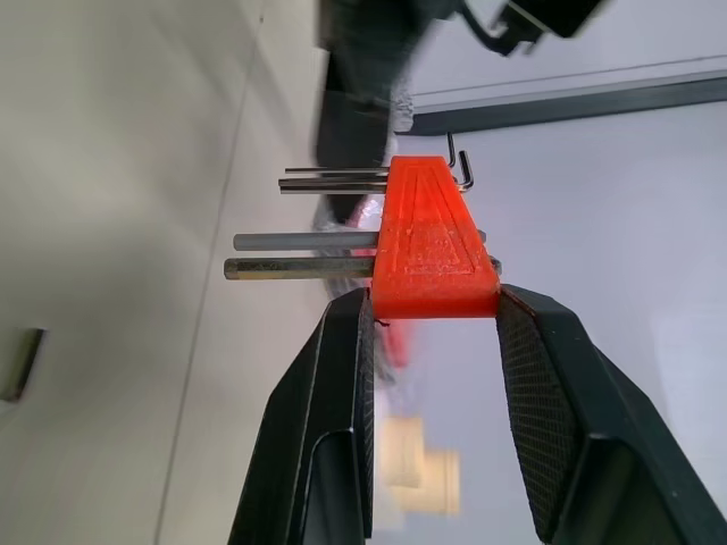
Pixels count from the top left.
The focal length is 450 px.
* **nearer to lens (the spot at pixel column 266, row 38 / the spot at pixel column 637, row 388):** the spot at pixel column 637, row 388
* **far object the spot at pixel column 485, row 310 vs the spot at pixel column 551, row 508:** the spot at pixel column 485, row 310
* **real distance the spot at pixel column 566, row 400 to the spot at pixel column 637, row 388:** 0.5 inches
